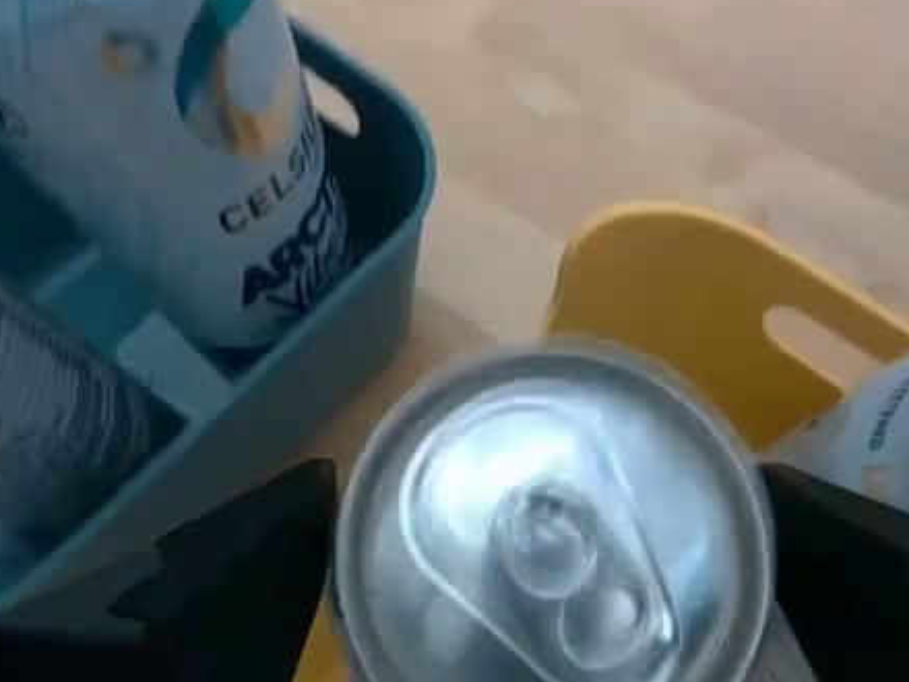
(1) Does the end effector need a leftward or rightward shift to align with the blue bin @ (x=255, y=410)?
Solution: Left for the blue bin @ (x=255, y=410).
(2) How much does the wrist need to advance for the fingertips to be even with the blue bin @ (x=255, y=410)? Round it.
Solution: 5 cm more.
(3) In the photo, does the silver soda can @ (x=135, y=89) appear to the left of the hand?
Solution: Yes.
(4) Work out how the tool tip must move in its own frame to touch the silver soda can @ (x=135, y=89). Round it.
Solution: It's 6 cm to the left, 6 cm up and 1 cm forward.
